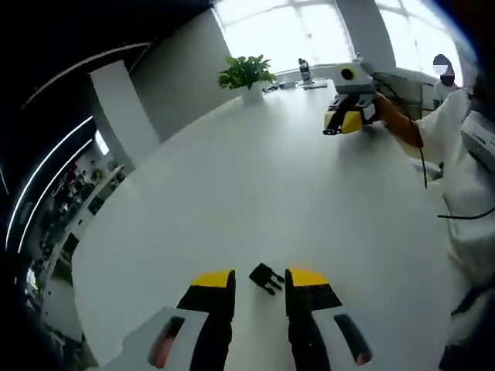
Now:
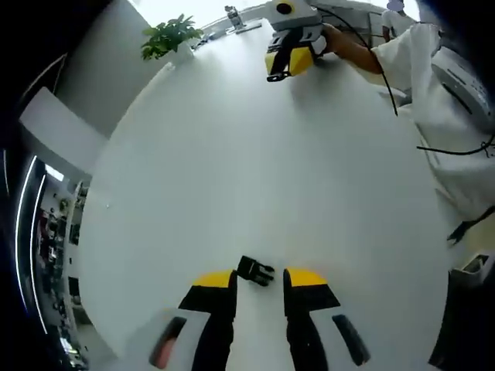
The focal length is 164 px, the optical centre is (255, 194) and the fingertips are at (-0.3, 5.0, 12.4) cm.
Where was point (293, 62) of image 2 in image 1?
[345, 122]
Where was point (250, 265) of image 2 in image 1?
[264, 272]
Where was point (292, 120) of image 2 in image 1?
[333, 170]
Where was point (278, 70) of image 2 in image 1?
[333, 127]
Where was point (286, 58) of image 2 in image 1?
[341, 118]
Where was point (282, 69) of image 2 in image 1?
[337, 127]
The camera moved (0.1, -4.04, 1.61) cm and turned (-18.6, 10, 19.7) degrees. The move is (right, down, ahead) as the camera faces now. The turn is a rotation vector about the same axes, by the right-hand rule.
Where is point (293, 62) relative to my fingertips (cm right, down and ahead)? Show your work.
Match in image 1: (345, 122)
Lens distortion: too large to triangulate
Depth ≈ 14.0 cm
Right of the camera ≈ 4.5 cm
Down from the camera ≈ -15.4 cm
From the fingertips = (right, down, depth) − fingertips = (4.5, -15.4, 14.0) − (-0.3, 5.0, 12.4) = (4.8, -20.4, 1.6) cm
Between the fingers? no
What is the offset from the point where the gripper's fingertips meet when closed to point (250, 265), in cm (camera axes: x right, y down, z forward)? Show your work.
Match in image 1: (264, 272)
Lens distortion: small
Without the rotation = (264, 272) rotated by (18.6, -10, -19.7) degrees = (251, 212)
Shift in y = 212 − 265 = -53 px
Pixels from centre = 212 − 194 = 18 px
Depth = (focal length × move down − pixels from centre × move ahead) / shift = (164 × (-4.04) − 18 × 1.61) / (-53) = (-662.56 − 28.98) / (-53) = -691.54 / (-53) = 13.0 cm
Right of the camera ≈ -0.4 cm
Down from the camera ≈ 6.0 cm
From the fingertips = (right, down, depth) − fingertips = (-0.4, 6.0, 13.0) − (-0.3, 5.0, 12.4) = (-0.1, 1.0, 0.6) cm
Between the fingers? maybe
